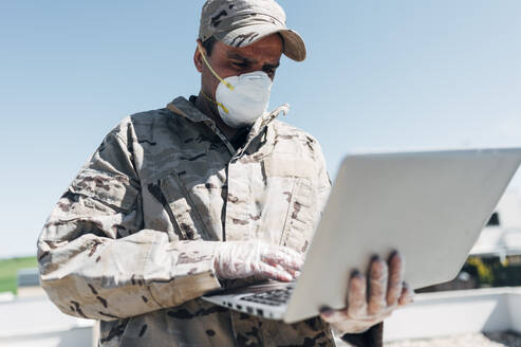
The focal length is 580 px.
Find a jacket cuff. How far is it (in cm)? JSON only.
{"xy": [187, 275], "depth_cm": 96.6}
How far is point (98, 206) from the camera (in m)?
1.086
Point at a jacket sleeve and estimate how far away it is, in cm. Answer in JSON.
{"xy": [115, 245], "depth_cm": 100.9}
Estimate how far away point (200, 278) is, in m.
0.968
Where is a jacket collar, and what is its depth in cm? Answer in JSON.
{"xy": [202, 117], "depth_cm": 125.3}
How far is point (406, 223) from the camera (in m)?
0.825
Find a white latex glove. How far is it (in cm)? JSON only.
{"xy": [375, 300], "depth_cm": 83.8}
